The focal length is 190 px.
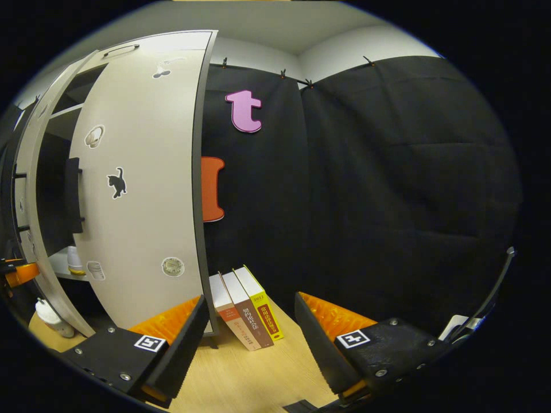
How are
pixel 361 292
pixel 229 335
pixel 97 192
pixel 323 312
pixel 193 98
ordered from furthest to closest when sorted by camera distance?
pixel 361 292, pixel 229 335, pixel 193 98, pixel 97 192, pixel 323 312

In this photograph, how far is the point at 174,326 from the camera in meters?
0.08

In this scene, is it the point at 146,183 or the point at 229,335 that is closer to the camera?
the point at 146,183

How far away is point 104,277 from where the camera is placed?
20.4 cm

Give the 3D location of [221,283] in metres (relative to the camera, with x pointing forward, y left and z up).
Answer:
(0.413, 0.132, -0.222)

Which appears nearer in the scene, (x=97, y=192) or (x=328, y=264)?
(x=97, y=192)

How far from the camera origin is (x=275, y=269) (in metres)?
0.89

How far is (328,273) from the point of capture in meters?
0.87

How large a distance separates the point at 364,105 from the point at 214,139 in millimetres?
750

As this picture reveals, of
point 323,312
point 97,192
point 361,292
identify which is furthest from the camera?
point 361,292

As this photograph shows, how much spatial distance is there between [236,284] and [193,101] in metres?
0.47

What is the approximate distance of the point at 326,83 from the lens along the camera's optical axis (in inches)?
33.90

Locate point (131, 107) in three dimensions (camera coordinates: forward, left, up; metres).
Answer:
(0.205, 0.248, 0.210)

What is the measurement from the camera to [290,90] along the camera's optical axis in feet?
3.08

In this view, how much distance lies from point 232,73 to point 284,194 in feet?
2.78

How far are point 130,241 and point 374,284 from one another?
0.87 m

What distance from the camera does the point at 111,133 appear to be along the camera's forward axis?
0.20 m

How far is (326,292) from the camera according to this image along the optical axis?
85.8 centimetres

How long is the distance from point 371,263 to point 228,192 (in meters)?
0.72

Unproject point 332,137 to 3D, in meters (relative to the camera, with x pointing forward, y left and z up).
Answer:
(0.872, -0.310, 0.404)

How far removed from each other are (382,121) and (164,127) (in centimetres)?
82.4

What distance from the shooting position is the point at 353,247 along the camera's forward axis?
775 mm
